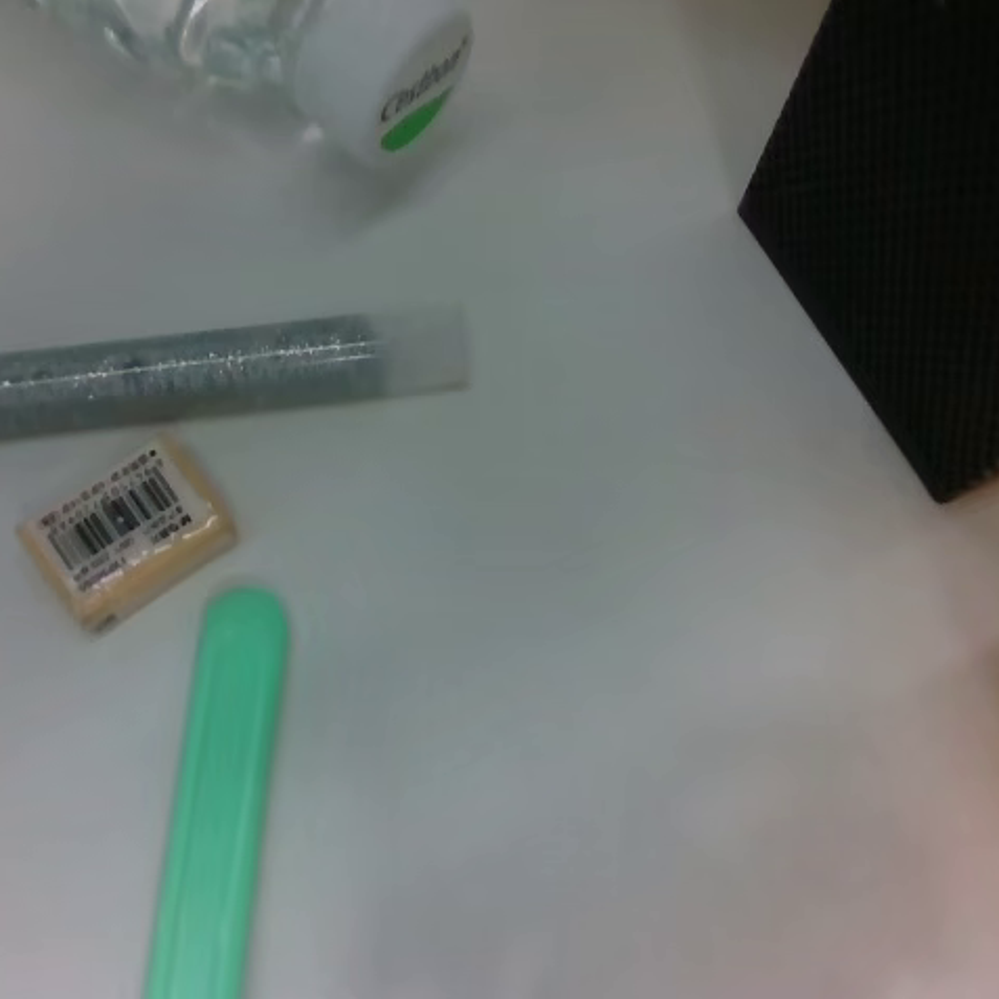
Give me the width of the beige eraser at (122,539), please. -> 0.032 metres, roughly.
